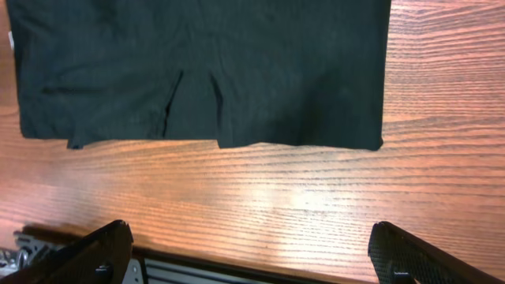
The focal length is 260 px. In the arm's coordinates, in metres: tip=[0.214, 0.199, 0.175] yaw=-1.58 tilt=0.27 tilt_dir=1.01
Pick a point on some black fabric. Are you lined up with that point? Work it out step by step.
Black fabric: pixel (241, 72)
Going straight down, the gripper lands at: (292, 126)
Error right in the image ≈ -0.052 m
Error up in the image ≈ 0.054 m
Image right, in the arm's axes = (cos(yaw), sin(yaw)) = (cos(-1.58), sin(-1.58)) = (-0.009, -1.000)
Image up, in the arm's axes = (-sin(yaw), cos(yaw)) = (1.000, -0.009)
Move = error right * image right + error up * image up = -0.052 * (-0.009, -1.000) + 0.054 * (1.000, -0.009) = (0.054, 0.052) m
Goal = tip + move = (0.214, 0.199) + (0.054, 0.052) = (0.268, 0.251) m
Length of the move = sqrt(0.054^2 + 0.052^2) = 0.075 m
Lined up (within 0.02 m)? 0.075 >= 0.02, so no
